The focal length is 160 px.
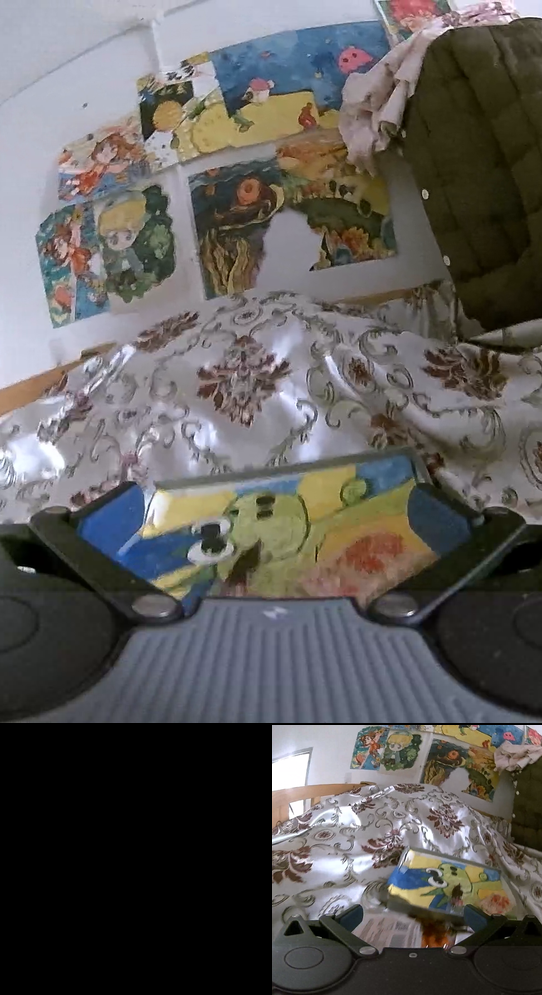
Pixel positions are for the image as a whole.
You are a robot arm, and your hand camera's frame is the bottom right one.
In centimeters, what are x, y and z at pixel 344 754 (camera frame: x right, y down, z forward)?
(-51.3, -86.1, 96.7)

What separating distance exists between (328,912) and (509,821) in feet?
3.566

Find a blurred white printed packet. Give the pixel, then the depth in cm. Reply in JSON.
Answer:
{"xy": [389, 930], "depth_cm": 21.3}

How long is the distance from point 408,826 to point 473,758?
0.802 metres

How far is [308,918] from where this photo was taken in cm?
20.4

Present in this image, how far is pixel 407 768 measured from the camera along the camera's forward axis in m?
0.967

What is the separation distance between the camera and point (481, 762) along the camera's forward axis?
2.789 feet

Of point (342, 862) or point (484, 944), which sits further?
point (342, 862)

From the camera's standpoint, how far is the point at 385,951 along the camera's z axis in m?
0.057

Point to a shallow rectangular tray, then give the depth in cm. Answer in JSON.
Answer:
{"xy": [407, 868], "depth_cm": 44.4}

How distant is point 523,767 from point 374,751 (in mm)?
1003

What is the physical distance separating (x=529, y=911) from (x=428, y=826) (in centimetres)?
47.0

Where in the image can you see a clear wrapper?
[457,893]

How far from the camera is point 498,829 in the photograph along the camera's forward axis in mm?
854

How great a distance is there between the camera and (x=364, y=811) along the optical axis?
591 millimetres

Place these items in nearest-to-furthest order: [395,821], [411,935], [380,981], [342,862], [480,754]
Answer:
[380,981] → [411,935] → [342,862] → [395,821] → [480,754]

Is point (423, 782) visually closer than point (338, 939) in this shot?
No

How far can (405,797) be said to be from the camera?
2.253 feet

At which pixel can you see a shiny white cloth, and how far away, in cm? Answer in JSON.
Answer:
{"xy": [333, 841], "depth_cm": 40.9}

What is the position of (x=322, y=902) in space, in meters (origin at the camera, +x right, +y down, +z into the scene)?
(-0.149, 0.072, 0.237)

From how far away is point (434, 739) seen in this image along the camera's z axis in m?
0.839
